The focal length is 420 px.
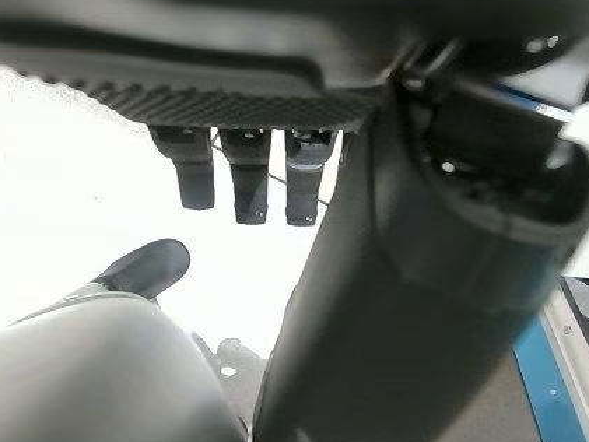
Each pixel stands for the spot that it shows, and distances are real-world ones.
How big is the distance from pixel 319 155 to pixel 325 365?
2.68 inches

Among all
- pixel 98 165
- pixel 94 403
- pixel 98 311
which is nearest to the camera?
pixel 94 403

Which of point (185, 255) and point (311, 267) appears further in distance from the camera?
point (185, 255)

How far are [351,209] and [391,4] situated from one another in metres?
0.029

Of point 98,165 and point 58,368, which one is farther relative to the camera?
point 98,165

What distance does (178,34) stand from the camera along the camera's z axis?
6.3cm

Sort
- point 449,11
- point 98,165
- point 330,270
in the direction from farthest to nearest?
point 98,165, point 330,270, point 449,11

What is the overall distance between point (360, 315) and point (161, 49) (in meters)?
0.049

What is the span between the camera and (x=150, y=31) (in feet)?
0.206

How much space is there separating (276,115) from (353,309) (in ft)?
0.127

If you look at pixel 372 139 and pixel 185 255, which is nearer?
pixel 372 139

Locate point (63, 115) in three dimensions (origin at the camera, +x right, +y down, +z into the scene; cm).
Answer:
(-30.9, -14.0, 59.4)

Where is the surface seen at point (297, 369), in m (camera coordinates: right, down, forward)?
(0.001, 0.029, 0.080)

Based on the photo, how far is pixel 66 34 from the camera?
64mm

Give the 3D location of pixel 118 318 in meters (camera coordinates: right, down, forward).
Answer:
(-0.062, 0.035, 0.150)

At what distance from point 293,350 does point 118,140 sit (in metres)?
0.595

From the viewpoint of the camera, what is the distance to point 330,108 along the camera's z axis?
76 millimetres

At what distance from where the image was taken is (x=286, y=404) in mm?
87

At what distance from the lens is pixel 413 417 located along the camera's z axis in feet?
0.240

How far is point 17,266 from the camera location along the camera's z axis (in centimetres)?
60.8

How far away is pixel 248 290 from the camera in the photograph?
0.662 meters

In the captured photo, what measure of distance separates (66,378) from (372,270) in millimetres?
91

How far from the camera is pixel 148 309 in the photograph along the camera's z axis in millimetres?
181
